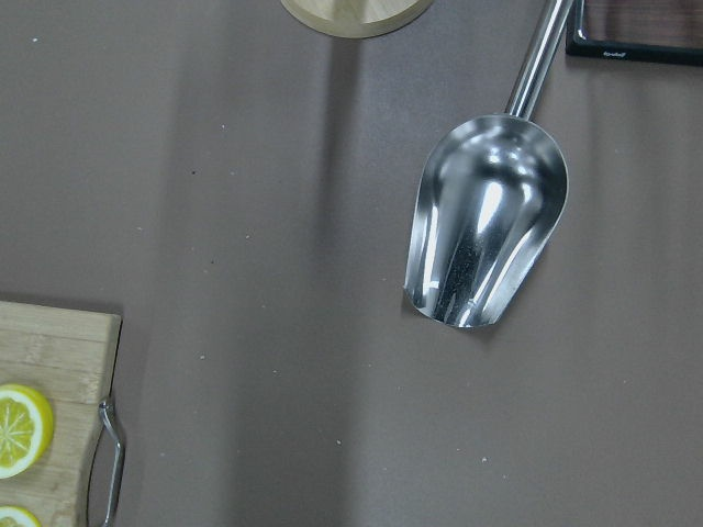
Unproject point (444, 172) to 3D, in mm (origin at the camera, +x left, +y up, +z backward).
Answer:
(-64, 63, -357)

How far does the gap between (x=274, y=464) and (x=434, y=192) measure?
227 mm

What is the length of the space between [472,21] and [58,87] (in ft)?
1.118

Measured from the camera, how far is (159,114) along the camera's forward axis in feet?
1.339

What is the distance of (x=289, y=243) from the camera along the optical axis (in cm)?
38.8

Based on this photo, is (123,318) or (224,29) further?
(224,29)

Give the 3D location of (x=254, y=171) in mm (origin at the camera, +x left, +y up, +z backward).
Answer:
(77, 70, -397)

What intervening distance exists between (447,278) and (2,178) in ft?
1.191

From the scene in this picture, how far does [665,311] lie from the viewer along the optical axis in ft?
1.196

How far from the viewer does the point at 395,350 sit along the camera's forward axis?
1.222 feet

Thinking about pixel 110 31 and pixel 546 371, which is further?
pixel 110 31

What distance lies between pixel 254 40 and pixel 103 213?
184mm

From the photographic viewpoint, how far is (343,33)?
404 mm

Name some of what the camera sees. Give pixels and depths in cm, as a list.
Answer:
- metal scoop (489, 235): 35.4 cm

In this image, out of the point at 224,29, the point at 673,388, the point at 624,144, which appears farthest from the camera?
the point at 224,29

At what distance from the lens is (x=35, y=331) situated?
0.375m

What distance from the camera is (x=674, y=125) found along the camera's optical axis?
382mm

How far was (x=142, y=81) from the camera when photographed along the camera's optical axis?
0.413m
